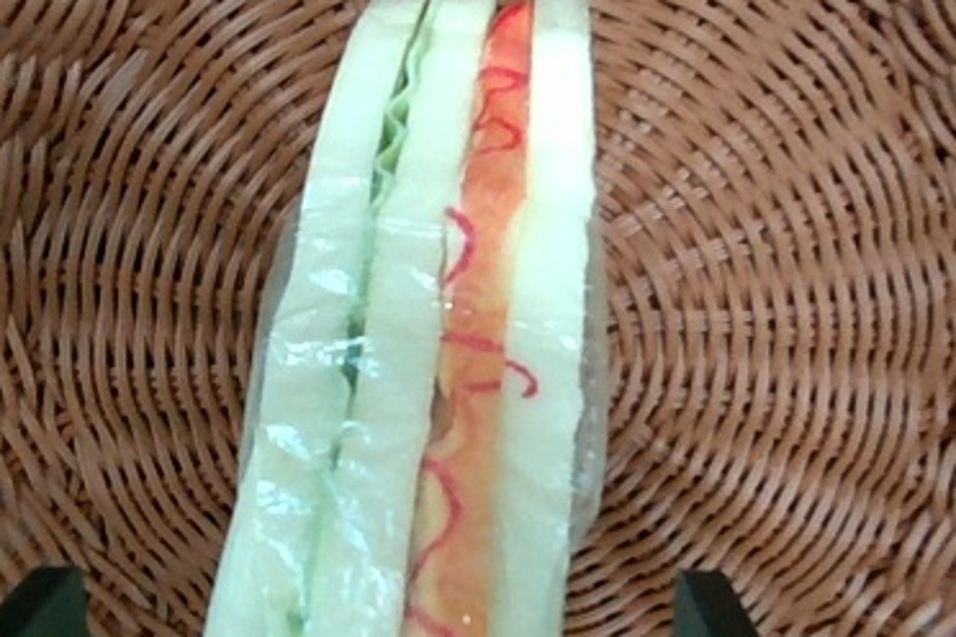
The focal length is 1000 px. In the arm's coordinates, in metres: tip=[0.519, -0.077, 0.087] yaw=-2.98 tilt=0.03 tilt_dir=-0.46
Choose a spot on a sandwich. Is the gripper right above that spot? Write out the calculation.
Sandwich: pixel (415, 463)
Going straight down, the gripper lands at: (387, 586)
Error right in the picture ≈ 0.005 m
Error up in the picture ≈ 0.027 m
Picture right, in the arm's axes = (cos(yaw), sin(yaw)) = (cos(-2.98), sin(-2.98)) = (-0.987, -0.161)
Picture up, in the arm's axes = (-sin(yaw), cos(yaw)) = (0.161, -0.987)
Move = error right × picture right + error up × picture up = 0.005 × (-0.987, -0.161) + 0.027 × (0.161, -0.987) = (-0.001, -0.027) m
Goal = tip + move = (0.519, -0.077) + (-0.001, -0.027) = (0.518, -0.104) m
Distance to move = √((-0.001)² + (-0.027)²) = 0.027 m
Lined up (within 0.02 m)? 0.027 ≥ 0.02, so no
